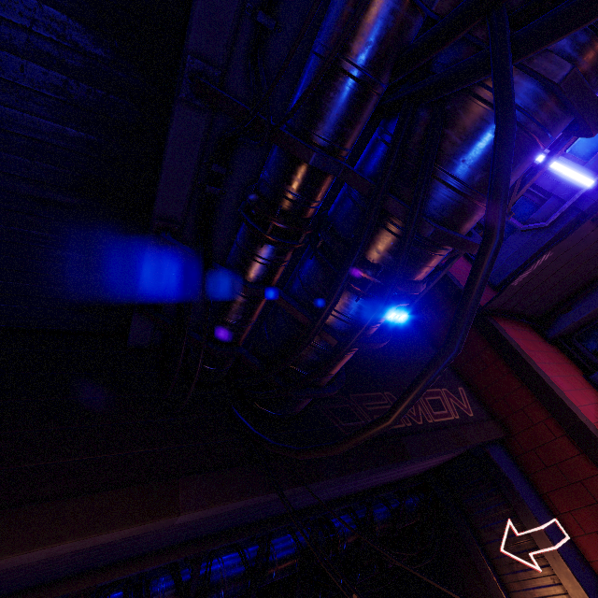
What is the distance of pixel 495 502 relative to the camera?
28.8 ft

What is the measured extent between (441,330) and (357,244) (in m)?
9.73

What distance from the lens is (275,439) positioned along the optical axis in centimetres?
578

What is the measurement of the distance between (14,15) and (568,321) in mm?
15906

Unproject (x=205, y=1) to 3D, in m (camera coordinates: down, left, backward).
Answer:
(-2.80, 0.88, -2.81)

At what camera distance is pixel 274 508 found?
6422mm

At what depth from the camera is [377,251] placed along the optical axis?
3691mm

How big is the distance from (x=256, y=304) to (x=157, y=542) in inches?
183

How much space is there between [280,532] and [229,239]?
29.3ft

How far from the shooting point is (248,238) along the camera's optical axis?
4035 millimetres

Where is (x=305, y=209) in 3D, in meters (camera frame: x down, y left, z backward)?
(-1.11, -0.08, -3.73)

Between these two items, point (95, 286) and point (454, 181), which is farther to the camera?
point (95, 286)

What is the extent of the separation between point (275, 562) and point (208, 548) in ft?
7.51

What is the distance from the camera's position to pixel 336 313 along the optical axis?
4312 millimetres

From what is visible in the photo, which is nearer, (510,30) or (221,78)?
(510,30)

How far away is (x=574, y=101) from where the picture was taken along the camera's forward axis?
2.54m

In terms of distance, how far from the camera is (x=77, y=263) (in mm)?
4707

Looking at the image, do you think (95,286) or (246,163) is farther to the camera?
(95,286)

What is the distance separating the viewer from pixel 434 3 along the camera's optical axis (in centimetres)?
248

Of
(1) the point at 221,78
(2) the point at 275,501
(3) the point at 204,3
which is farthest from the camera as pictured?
(2) the point at 275,501

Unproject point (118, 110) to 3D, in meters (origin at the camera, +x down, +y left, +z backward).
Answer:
(-2.21, 2.12, -3.51)

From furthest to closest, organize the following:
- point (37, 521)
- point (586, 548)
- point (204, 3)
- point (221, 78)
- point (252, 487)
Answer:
point (586, 548)
point (252, 487)
point (37, 521)
point (221, 78)
point (204, 3)

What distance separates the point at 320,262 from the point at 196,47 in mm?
2668
